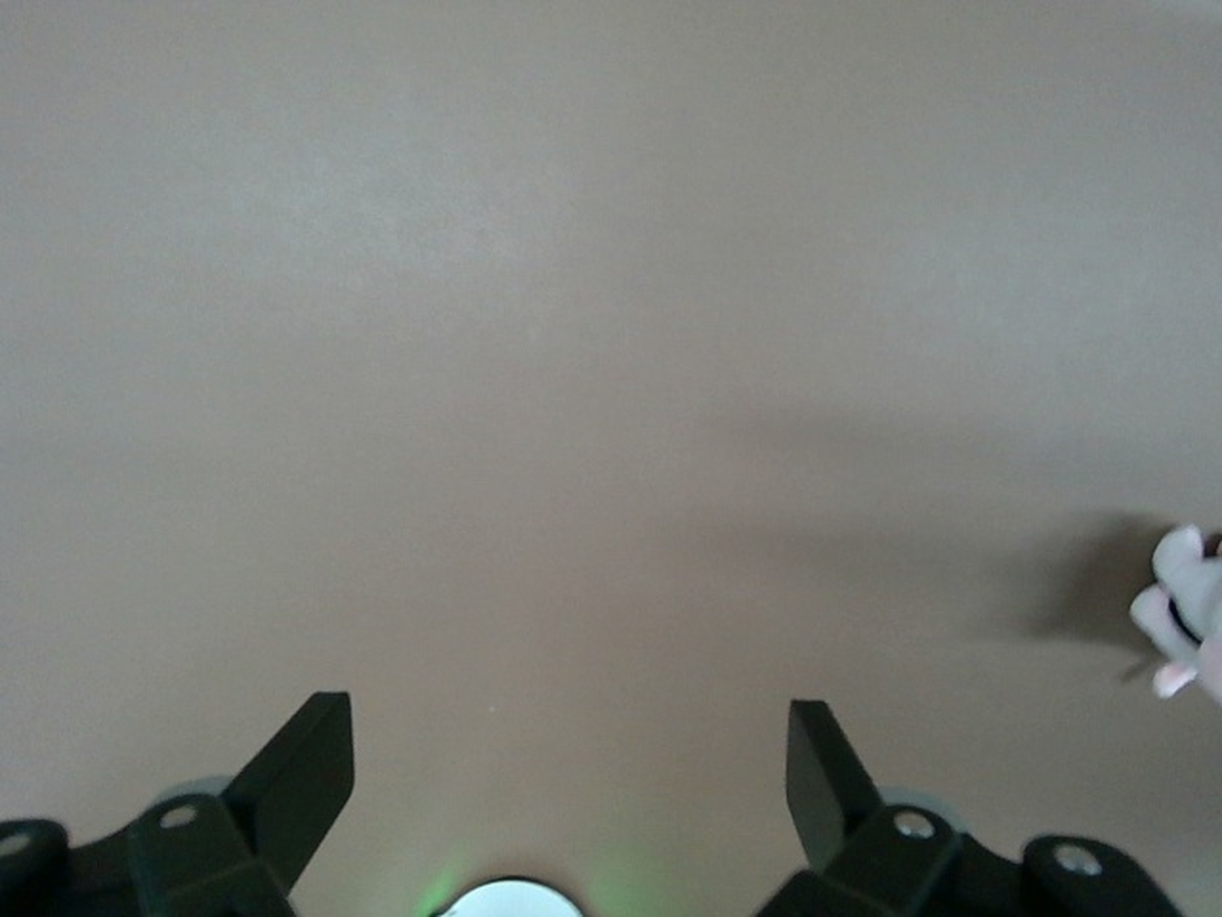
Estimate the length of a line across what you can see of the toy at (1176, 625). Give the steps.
Actual size ~ 13.8 cm
Edges: (1176, 530), (1176, 690)
Size in the image = 690 - 530 = 160 px
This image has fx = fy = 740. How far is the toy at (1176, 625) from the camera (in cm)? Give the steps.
Depth = focal length * actual size / size in the image = 740 * 13.8 / 160 = 63.8 cm
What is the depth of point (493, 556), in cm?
62.5
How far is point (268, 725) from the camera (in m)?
0.660
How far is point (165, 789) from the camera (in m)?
0.675
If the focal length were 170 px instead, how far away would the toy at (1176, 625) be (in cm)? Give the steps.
Depth = focal length * actual size / size in the image = 170 * 13.8 / 160 = 14.7 cm
